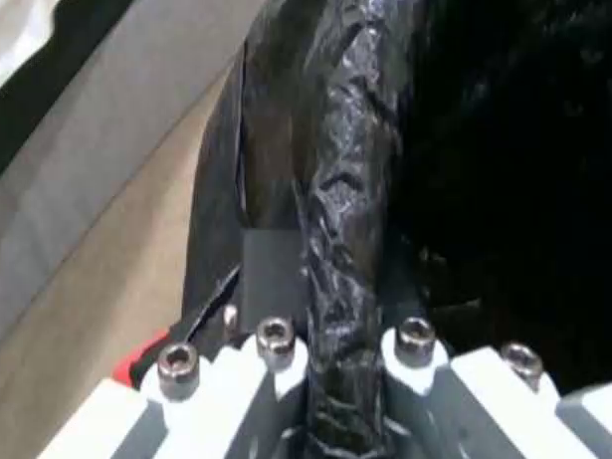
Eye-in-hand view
Q: Along the viewing direction, how far away is the spot at <525, 52>, in centimetres? A rough figure will do. Leave out the unit.
A: 19
Q: Please report the distance between the lens and the spot at <298, 359>. [centimetres] A rough figure will do. Leave out the unit.
A: 10
Q: What's the front-to-back distance from the spot at <351, 352> to the spot at <115, 309>, relative to the camera, in centimetres? A rough figure will do. Leave out the unit.
A: 50
Q: For this image, determine the depth of the spot at <139, 189>. [centimetres] A rough figure will do. Leave out the unit.
A: 70
